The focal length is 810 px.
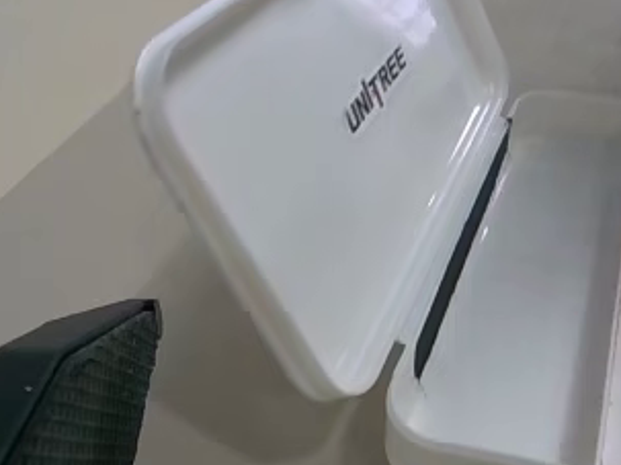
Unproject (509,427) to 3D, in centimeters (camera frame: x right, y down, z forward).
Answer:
(4.7, 4.6, 18.7)

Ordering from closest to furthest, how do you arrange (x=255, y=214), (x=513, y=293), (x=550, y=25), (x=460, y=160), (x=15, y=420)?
(x=15, y=420), (x=255, y=214), (x=513, y=293), (x=460, y=160), (x=550, y=25)

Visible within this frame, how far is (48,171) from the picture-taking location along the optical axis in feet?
1.110

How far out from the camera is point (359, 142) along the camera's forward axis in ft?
0.739

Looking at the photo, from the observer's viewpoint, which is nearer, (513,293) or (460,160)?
(513,293)

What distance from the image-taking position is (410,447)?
167 millimetres

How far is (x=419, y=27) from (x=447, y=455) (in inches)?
6.32

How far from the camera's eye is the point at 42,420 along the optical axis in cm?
7.0

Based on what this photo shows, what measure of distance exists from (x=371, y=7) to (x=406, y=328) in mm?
105

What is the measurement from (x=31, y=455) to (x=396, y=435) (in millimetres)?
113

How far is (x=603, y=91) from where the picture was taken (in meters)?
0.346

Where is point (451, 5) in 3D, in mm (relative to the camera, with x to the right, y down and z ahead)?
(52, -84, 300)

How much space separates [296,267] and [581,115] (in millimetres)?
170

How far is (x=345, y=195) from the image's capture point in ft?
0.697

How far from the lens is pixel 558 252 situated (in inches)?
9.67

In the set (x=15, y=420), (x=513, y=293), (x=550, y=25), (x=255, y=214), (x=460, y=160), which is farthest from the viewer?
(x=550, y=25)

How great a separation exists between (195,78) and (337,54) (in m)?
0.061

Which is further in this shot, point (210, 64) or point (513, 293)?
point (513, 293)

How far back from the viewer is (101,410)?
8.2 centimetres

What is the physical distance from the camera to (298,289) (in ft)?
0.609

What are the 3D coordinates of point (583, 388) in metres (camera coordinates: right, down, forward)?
(0.068, 0.039, 0.196)

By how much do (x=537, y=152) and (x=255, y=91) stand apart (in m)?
0.141

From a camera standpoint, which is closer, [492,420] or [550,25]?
[492,420]
